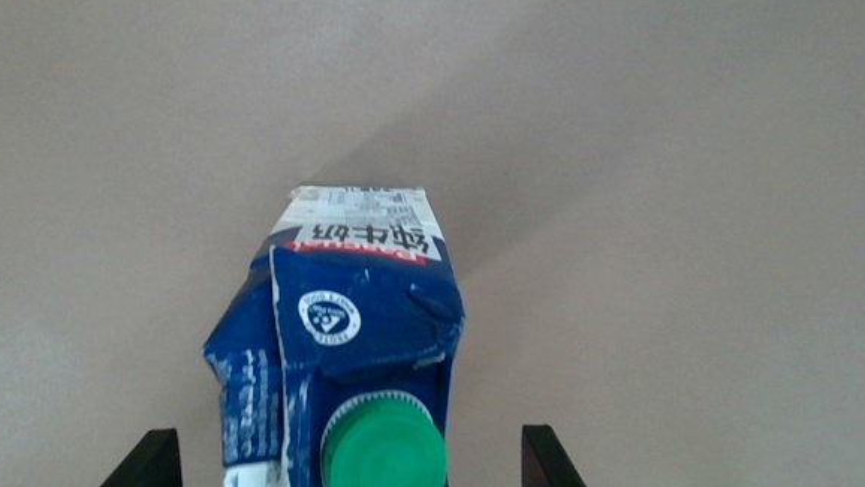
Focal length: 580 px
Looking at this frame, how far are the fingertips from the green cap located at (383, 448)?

The fingertips are 0.022 m from the green cap located at (383, 448).

